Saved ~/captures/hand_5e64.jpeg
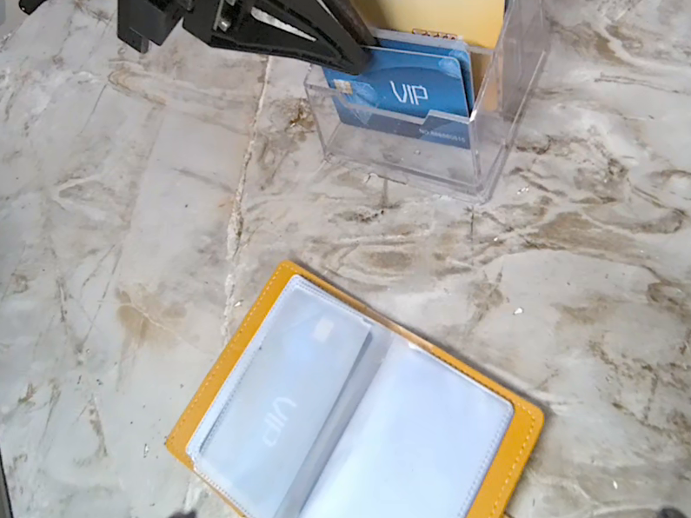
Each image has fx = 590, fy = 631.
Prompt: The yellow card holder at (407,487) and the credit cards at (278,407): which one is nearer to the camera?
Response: yellow card holder

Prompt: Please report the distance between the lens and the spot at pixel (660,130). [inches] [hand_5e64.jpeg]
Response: 10.3

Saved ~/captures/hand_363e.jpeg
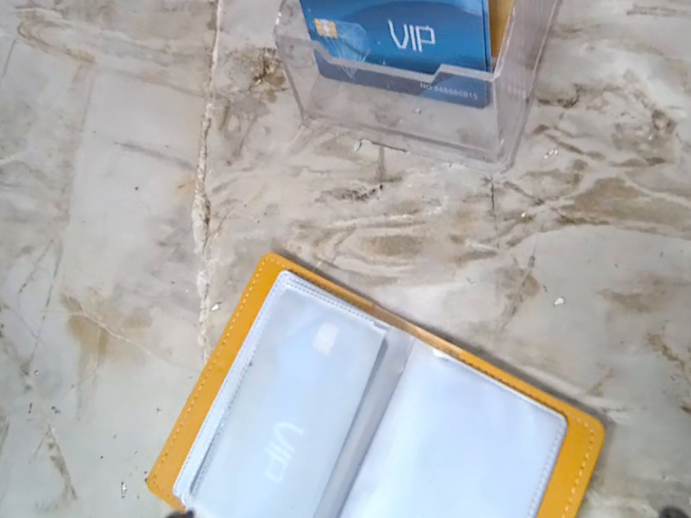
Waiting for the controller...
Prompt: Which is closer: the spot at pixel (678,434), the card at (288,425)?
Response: spot at pixel (678,434)

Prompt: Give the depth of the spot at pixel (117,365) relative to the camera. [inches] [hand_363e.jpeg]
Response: 11.6

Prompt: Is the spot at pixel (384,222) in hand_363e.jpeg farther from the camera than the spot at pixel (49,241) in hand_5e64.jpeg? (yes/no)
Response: no

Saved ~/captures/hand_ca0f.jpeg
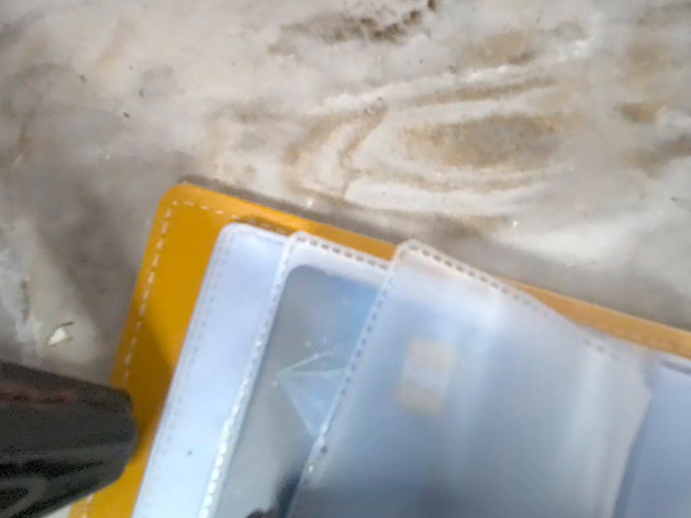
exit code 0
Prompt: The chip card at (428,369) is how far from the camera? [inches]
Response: 3.7

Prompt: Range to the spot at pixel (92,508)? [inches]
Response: 4.5

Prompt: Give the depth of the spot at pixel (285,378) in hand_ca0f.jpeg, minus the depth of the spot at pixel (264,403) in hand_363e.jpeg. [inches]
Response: -5.7

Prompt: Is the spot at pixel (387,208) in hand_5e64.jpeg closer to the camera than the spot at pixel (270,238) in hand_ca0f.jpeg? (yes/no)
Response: no

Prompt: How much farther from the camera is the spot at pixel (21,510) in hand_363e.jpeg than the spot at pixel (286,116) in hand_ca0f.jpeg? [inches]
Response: 7.3

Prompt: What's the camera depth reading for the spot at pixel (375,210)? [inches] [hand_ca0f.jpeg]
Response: 4.3

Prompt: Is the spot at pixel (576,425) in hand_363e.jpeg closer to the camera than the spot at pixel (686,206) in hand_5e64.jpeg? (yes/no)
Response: yes

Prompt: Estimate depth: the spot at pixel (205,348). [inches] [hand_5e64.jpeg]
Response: 13.1

